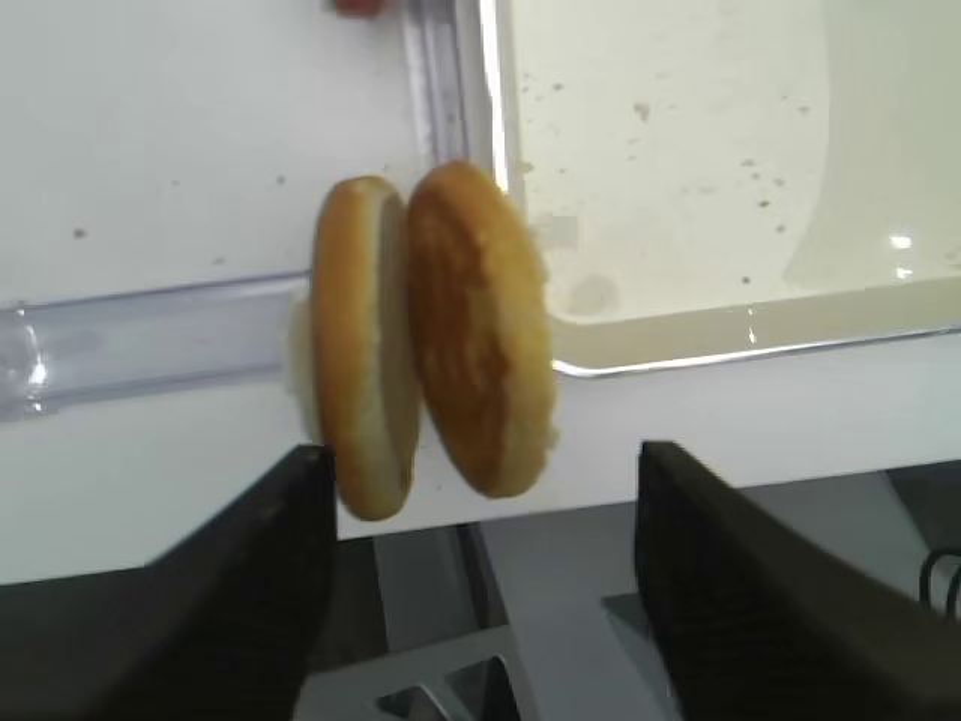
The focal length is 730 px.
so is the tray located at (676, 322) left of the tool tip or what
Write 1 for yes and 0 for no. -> 0
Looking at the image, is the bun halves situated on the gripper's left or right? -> left
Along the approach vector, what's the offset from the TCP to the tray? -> 12.9 cm
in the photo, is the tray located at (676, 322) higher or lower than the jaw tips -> higher
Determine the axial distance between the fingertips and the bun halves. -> 9.0 cm
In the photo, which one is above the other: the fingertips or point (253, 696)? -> the fingertips
